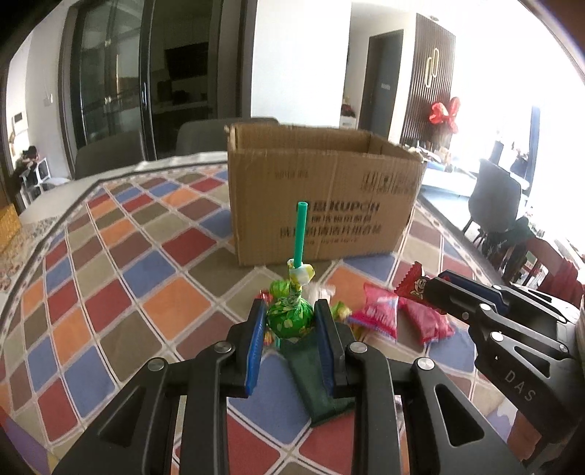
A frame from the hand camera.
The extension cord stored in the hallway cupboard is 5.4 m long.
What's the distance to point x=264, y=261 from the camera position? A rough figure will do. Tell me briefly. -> Seen from the camera, point x=264, y=261 lies at a depth of 28 centimeters.
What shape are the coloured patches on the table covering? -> Diamonds
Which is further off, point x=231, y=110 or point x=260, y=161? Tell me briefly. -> From the camera's viewpoint, the farther of point x=231, y=110 and point x=260, y=161 is point x=231, y=110.
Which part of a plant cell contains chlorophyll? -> The chloroplast
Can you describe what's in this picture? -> A black gripper is over a table with a colourful patterned covering, where a brown box stands behind a small pile of brightly wrapped items in a room with chairs and glass doors.
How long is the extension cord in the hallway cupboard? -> 5.4 m
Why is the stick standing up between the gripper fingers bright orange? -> The stick is green, not orange.
